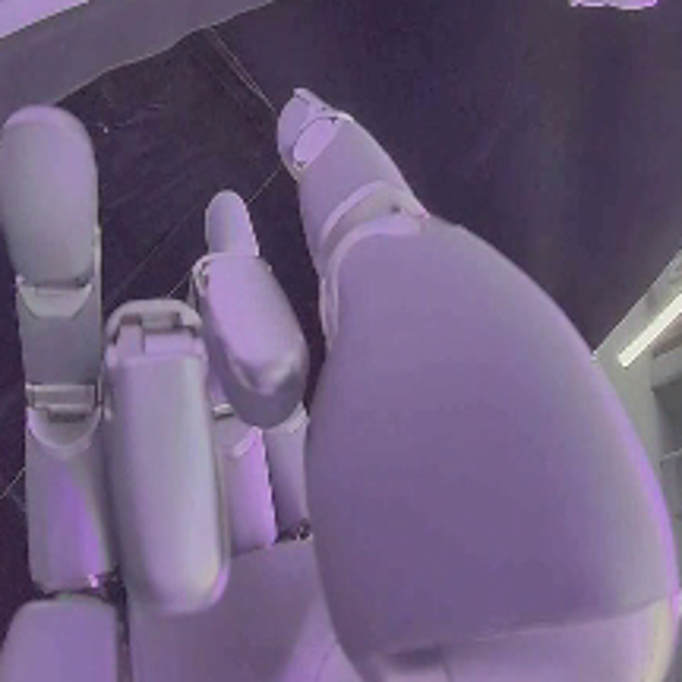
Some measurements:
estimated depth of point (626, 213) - 99.7 cm.
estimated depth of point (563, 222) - 103.0 cm.
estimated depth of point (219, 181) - 83.9 cm.
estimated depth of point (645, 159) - 93.6 cm.
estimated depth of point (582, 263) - 106.5 cm.
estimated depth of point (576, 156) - 96.1 cm.
